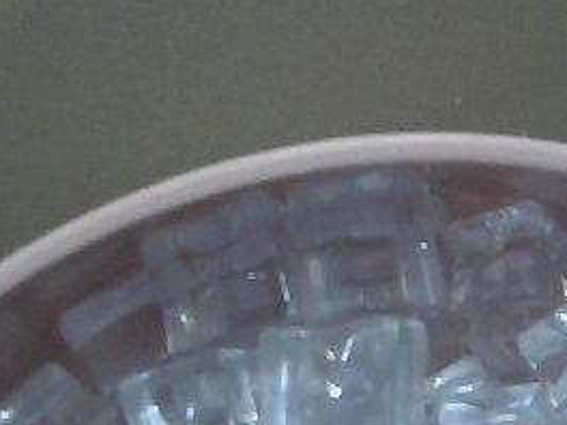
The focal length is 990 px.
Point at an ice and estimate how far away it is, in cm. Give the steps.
Location: (340, 385)
Edge pixels: (258, 387), (424, 387)
Size in the image = 424 − 258 = 166 px
Actual size ≈ 2.8 cm
Distance from the camera = focal length × actual size / size in the image = 990 × 2.8 / 166 = 16.7 cm
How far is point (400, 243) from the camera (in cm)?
16.9
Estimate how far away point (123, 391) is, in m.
0.167
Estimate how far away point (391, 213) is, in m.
0.167
